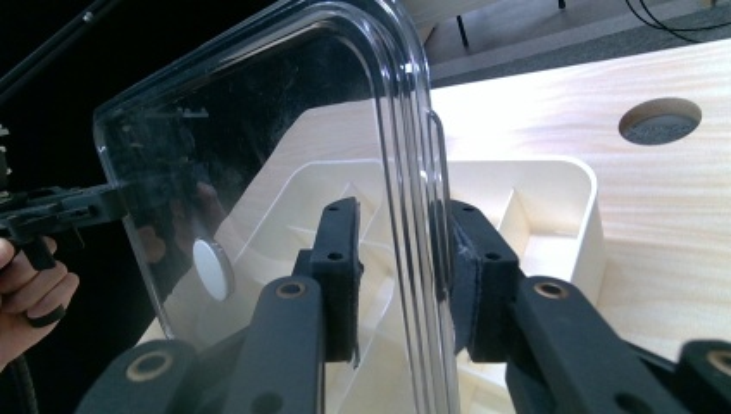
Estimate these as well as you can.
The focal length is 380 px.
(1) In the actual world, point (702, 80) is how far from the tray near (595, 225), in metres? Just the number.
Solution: 0.179
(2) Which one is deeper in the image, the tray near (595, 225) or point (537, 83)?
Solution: point (537, 83)
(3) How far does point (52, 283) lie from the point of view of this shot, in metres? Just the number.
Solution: 0.307
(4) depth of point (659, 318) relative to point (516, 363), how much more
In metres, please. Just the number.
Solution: 0.141
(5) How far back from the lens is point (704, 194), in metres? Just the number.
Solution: 0.236
